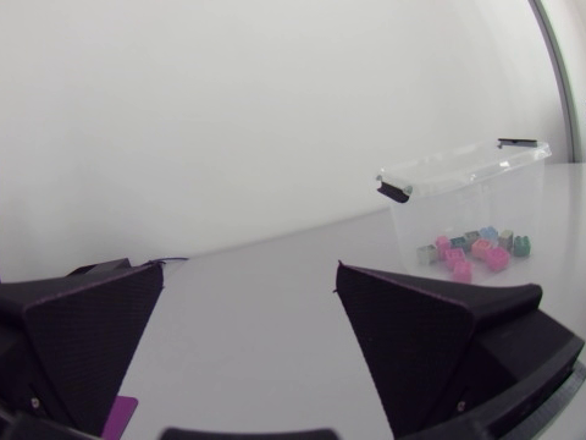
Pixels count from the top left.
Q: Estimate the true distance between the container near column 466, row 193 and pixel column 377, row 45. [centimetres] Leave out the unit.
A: 63.3
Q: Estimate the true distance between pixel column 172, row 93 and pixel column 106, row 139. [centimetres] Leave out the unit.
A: 26.8
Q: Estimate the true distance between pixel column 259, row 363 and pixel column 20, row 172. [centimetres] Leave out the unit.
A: 115.0
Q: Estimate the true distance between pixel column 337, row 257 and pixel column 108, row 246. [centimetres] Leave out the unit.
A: 74.7
